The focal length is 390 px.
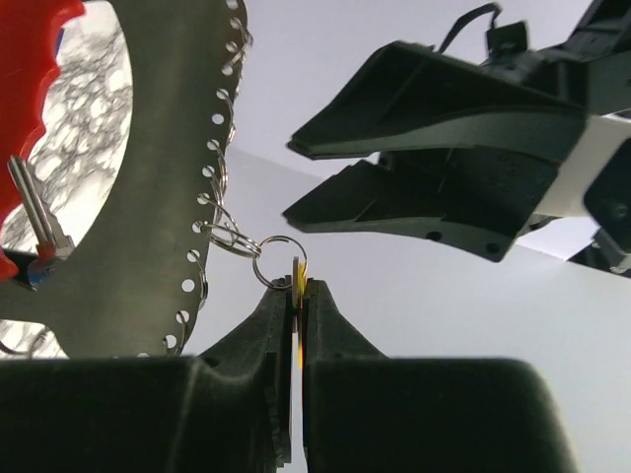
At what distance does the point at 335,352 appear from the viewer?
79 millimetres

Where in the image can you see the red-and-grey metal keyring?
(280,261)

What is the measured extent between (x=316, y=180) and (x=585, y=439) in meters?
0.738

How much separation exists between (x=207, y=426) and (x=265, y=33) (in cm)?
75.0

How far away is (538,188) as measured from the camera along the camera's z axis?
0.182m

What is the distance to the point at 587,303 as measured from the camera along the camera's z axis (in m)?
0.865

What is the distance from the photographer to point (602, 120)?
158 millimetres

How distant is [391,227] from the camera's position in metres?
0.196

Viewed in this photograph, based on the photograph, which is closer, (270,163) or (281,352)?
(281,352)

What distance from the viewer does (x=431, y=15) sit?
597 millimetres

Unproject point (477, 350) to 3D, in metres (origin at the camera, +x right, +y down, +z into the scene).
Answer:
(0.310, 0.216, 0.748)

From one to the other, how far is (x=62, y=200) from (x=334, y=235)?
522 millimetres

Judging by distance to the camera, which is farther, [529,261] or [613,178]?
[529,261]

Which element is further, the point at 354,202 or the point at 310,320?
the point at 354,202

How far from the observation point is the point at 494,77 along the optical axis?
0.509 feet

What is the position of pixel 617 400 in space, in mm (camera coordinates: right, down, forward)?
(587, 317, 749)

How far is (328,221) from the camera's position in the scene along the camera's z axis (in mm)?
184

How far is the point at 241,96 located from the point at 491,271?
26.02 inches
